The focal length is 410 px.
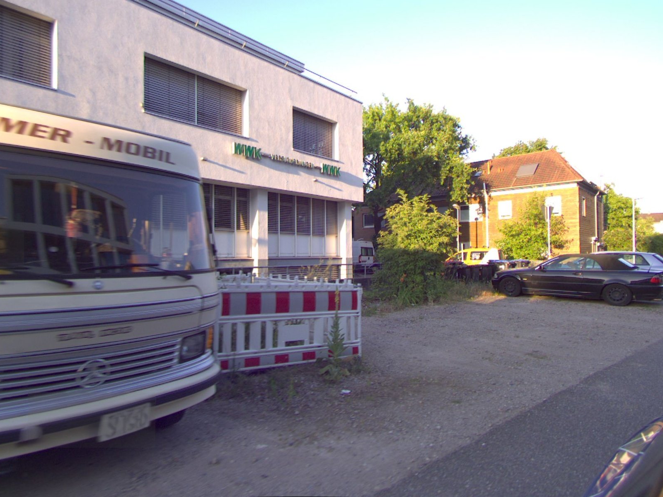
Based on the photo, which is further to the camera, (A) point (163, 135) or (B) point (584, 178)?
(B) point (584, 178)

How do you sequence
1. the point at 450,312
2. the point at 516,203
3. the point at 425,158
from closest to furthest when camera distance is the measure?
the point at 450,312, the point at 425,158, the point at 516,203

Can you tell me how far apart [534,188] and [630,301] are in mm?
20291

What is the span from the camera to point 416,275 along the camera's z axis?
12.2 metres

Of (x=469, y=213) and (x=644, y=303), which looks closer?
(x=644, y=303)

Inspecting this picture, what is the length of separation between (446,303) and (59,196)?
991 centimetres

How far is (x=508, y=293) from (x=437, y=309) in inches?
162

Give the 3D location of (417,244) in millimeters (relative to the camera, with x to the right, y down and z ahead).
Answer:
(2405, -119, 11752)

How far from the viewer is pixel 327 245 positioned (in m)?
19.6

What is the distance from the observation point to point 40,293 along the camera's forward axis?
220 cm

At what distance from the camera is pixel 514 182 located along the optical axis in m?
31.1

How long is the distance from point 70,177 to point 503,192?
32.4 m

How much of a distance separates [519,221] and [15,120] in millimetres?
28607

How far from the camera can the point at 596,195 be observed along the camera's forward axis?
32073 mm

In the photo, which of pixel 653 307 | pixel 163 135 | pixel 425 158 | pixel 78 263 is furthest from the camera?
pixel 425 158

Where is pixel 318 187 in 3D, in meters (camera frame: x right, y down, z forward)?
(-0.60, -2.51, 17.69)

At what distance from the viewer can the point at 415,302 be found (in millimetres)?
11628

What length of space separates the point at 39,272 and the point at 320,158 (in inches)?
625

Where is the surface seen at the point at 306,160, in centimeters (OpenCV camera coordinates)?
(-104, -350, 1699)

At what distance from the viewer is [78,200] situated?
3998mm

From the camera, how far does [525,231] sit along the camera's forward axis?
90.5 feet

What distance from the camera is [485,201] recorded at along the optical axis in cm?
3238

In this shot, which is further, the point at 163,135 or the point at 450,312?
the point at 450,312
